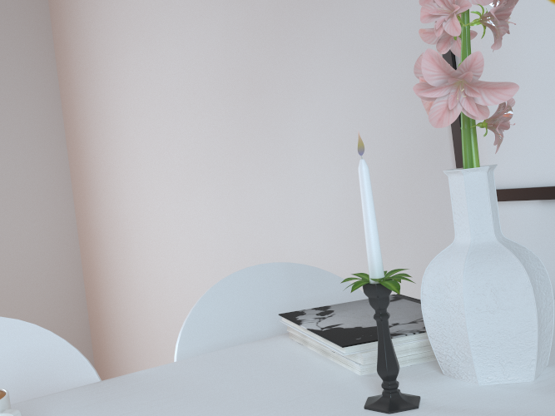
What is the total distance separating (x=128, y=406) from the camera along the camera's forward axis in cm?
90

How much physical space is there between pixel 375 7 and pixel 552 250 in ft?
1.98

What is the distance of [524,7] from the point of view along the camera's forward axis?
1.24 m

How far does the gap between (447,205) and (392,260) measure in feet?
0.67

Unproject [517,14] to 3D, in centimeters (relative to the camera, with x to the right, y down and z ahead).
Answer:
(39, -32, 125)

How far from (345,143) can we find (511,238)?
462mm

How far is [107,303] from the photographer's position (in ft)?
10.1

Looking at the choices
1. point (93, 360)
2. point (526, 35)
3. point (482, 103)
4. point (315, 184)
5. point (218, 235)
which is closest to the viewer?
point (482, 103)

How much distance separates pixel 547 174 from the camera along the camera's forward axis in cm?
125

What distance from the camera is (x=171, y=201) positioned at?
2442 millimetres

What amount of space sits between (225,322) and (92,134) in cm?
190

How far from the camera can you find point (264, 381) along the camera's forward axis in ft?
3.12

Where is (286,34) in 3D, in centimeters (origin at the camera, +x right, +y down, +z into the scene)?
(2, -42, 179)

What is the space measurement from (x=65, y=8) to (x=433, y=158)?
2.14 metres

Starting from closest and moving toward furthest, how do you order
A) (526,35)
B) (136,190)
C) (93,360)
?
(526,35)
(136,190)
(93,360)

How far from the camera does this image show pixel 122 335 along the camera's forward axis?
2.98m

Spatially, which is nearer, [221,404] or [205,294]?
[221,404]

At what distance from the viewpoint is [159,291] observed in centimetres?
262

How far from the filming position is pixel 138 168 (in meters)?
2.63

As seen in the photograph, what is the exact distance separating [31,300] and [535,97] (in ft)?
8.23

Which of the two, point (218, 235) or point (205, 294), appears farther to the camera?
point (218, 235)

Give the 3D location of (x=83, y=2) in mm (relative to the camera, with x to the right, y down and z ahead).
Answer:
(-776, -826, 2877)

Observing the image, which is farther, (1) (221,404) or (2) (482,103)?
(1) (221,404)
